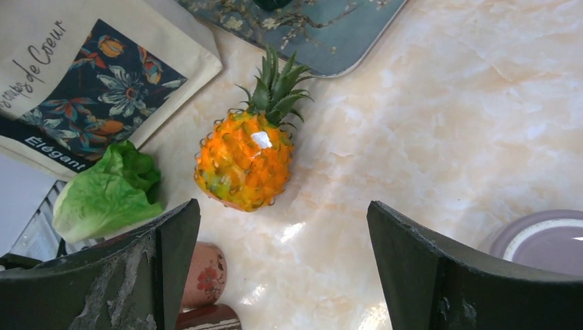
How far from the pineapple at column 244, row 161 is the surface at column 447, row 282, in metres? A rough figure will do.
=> 0.23 metres
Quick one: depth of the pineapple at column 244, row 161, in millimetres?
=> 288 millimetres
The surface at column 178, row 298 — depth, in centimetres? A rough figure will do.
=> 12 centimetres
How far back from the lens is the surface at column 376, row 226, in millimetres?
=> 135 millimetres
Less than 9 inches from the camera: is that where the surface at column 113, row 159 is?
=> no
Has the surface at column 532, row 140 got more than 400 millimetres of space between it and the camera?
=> no
